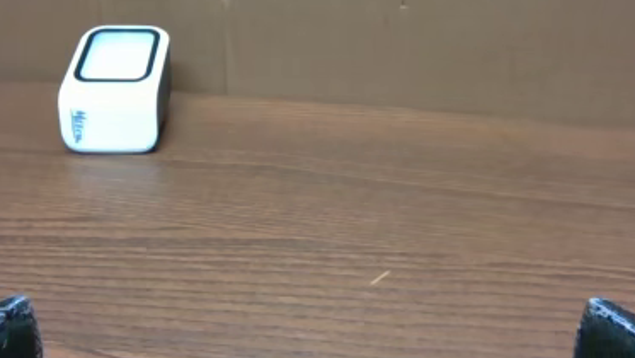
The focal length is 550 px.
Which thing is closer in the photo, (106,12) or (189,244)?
(189,244)

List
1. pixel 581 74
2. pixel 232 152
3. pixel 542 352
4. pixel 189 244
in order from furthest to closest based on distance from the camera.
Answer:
pixel 581 74
pixel 232 152
pixel 189 244
pixel 542 352

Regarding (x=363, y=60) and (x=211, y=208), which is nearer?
(x=211, y=208)

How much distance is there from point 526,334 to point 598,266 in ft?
0.328

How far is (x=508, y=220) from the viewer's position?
451 mm

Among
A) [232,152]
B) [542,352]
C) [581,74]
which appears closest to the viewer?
[542,352]

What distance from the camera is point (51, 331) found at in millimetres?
334

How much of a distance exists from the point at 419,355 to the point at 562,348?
0.285ft

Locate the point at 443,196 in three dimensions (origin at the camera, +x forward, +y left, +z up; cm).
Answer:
(47.7, -10.7, -1.4)

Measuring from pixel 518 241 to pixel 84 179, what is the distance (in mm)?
363

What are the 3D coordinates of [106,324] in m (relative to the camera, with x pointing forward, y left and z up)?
(0.340, 0.128, -0.087)

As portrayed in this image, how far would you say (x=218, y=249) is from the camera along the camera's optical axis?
407 millimetres

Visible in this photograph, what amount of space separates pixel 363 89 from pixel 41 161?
34.5 centimetres

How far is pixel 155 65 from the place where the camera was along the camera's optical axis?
20.61 inches

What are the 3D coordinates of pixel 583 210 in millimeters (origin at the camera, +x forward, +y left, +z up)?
(467, -221, -25)

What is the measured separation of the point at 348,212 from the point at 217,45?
288 millimetres

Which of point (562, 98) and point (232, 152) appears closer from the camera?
point (232, 152)

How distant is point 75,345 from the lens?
0.327 m

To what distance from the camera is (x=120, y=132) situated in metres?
0.510

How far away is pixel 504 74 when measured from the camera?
1.983ft

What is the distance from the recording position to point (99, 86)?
1.634ft

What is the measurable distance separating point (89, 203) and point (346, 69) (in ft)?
1.034

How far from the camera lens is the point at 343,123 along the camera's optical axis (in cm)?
59.4
